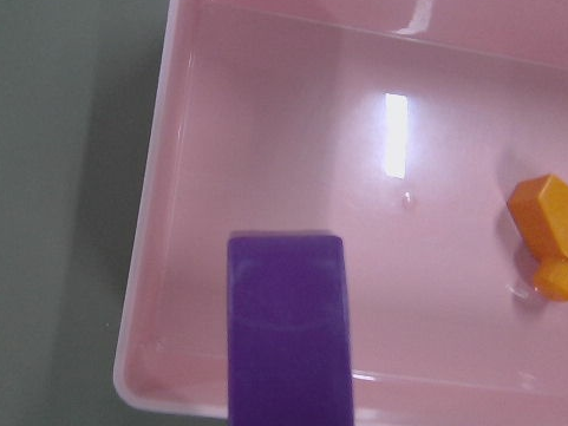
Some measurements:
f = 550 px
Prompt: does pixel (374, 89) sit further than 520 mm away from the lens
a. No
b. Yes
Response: a

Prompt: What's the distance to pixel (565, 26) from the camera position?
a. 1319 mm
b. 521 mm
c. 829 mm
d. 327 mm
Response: d

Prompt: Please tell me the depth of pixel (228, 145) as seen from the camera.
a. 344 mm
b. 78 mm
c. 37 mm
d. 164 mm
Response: a

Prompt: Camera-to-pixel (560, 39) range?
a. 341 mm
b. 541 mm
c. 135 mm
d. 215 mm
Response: a

